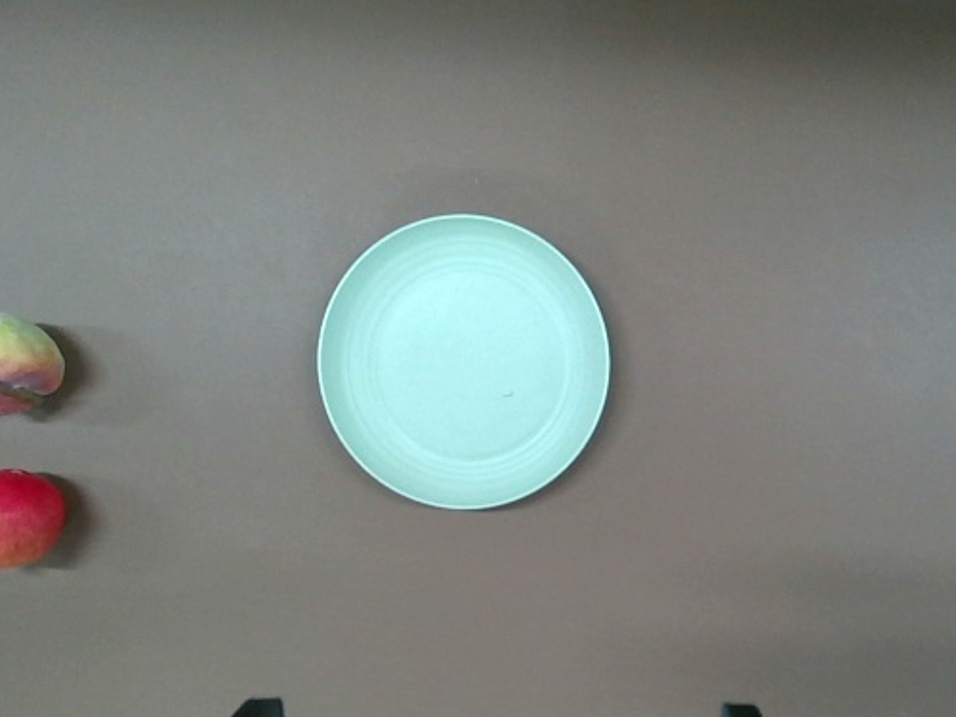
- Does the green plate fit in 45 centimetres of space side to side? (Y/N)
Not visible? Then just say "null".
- Y.
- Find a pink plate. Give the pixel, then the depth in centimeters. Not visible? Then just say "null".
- null
